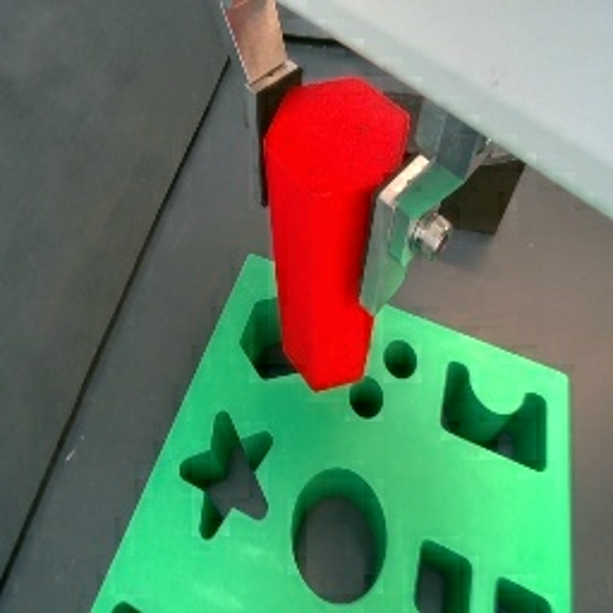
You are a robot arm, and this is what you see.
Looking at point x=571, y=290 and point x=403, y=381, the one further back is point x=571, y=290.
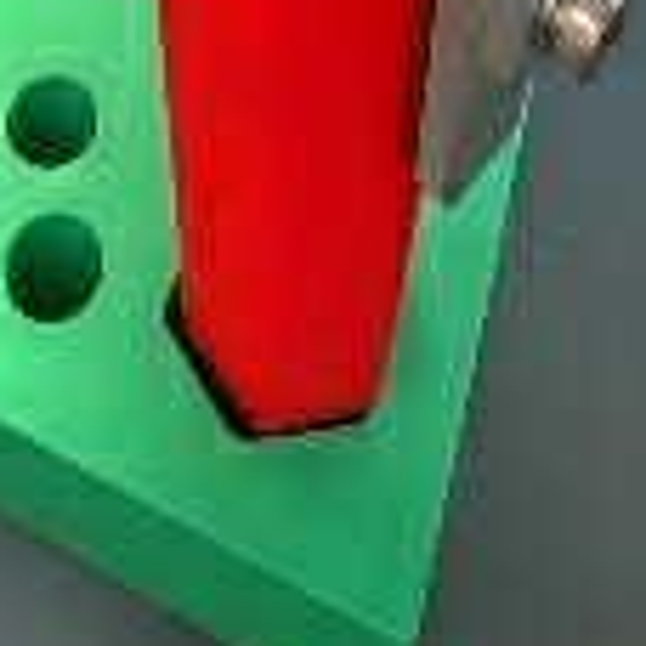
Looking at point x=501, y=263 and point x=48, y=631, the one further back is point x=501, y=263.
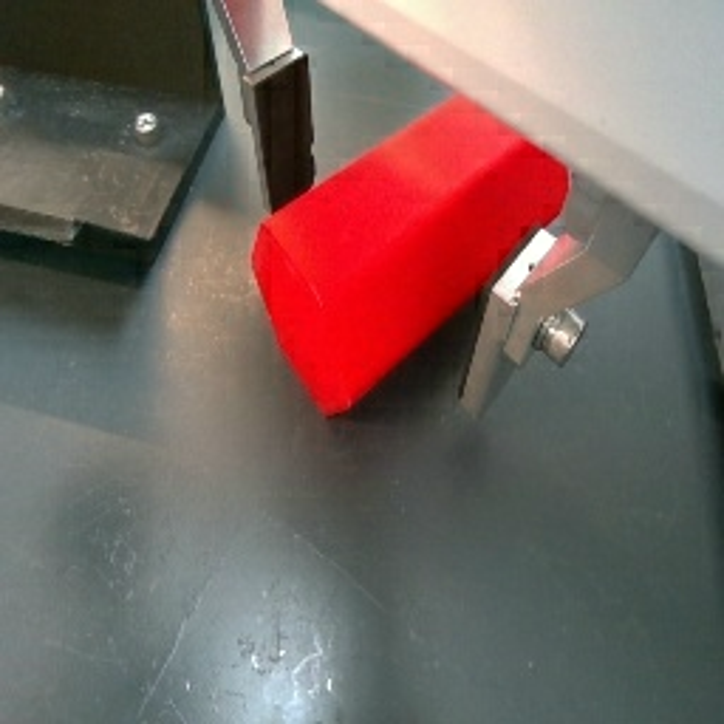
Looking at point x=41, y=66 and point x=100, y=216, the one further back is point x=41, y=66.
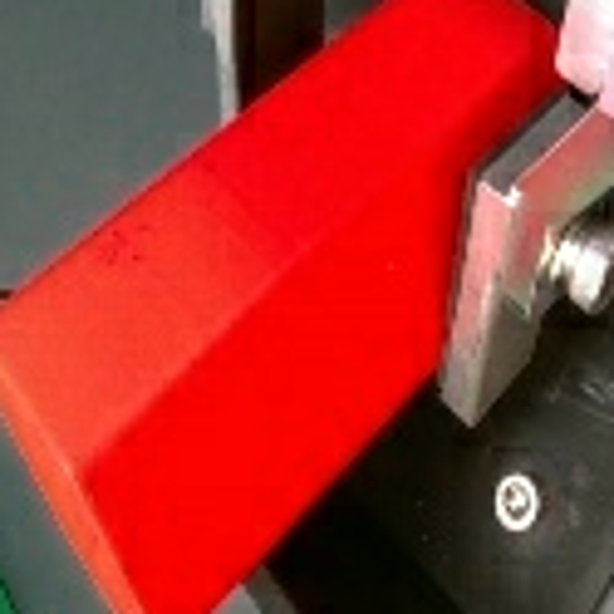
Looking at point x=174, y=238 and point x=2, y=12, the one further back is point x=2, y=12.
